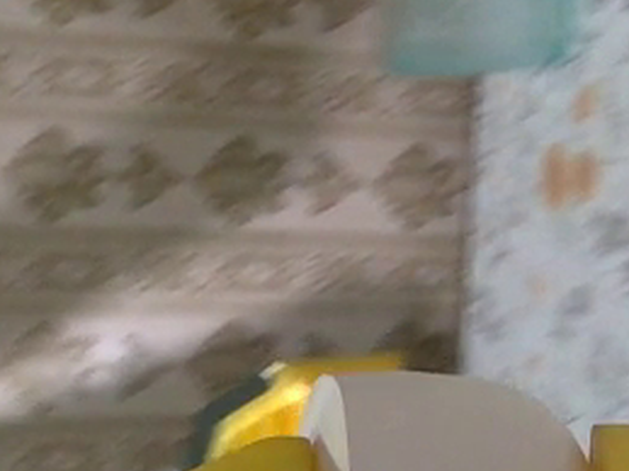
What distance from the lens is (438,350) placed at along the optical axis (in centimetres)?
77.9

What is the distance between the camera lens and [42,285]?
72.8cm

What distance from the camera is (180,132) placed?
724mm

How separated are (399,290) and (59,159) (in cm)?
27.6

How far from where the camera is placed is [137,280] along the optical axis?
0.738m

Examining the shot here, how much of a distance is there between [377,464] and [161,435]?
70.2cm

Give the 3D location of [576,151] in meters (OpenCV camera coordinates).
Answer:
(0.141, -0.045, 0.499)

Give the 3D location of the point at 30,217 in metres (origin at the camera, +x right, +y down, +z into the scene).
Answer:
(-0.203, -0.015, 0.719)

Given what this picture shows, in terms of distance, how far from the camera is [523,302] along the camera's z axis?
1.897 feet

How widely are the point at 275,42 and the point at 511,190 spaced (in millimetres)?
231

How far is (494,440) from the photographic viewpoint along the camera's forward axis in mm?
82

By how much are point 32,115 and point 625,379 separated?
463 mm

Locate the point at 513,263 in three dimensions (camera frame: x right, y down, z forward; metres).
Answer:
(0.126, 0.017, 0.593)

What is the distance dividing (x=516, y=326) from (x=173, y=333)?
280 millimetres

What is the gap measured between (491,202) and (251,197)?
0.644 feet

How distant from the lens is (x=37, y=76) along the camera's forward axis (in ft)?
2.307

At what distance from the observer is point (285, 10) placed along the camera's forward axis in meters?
0.719

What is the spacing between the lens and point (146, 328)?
74.4 centimetres
